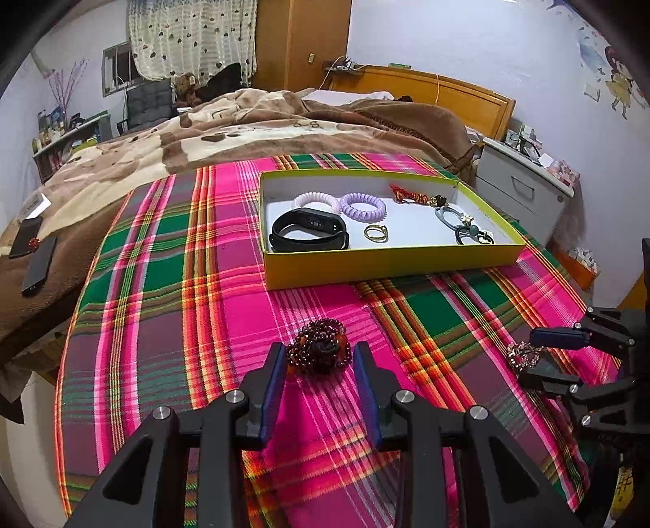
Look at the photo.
When the spot at pixel column 180, row 426 and the spot at pixel column 143, row 218 are compared by distance to the camera, the closer is the spot at pixel column 180, row 426.
When the spot at pixel column 214, row 324 and the spot at pixel column 362, row 446 are compared by distance to the camera, the closer is the spot at pixel column 362, row 446.
When the spot at pixel column 160, row 243 and the spot at pixel column 295, row 487 are compared by distance to the camera, the closer is the spot at pixel column 295, row 487.
The distance from the camera to the spot at pixel column 404, row 150 comes out to 68.1 centimetres.
In the real scene, the spot at pixel column 160, row 243 and the spot at pixel column 214, row 324 are separated by 12.3 centimetres, point to point.
The distance of the spot at pixel column 143, row 218 from the spot at pixel column 404, row 150 is about 73.5 centimetres.
As the crow flies, the spot at pixel column 180, row 426 to the spot at pixel column 362, row 446 is 9.1 centimetres.
